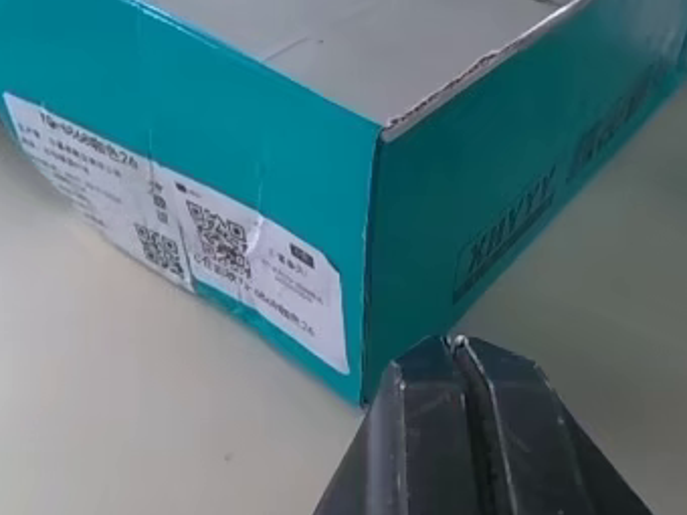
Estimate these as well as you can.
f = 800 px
**which is deeper the shoebox located at 267,202 or the spot at pixel 584,116**
spot at pixel 584,116

**which is deeper the spot at pixel 350,459 or the spot at pixel 126,31**
spot at pixel 126,31

**which is deeper the spot at pixel 397,122 or the spot at pixel 516,229**
spot at pixel 516,229

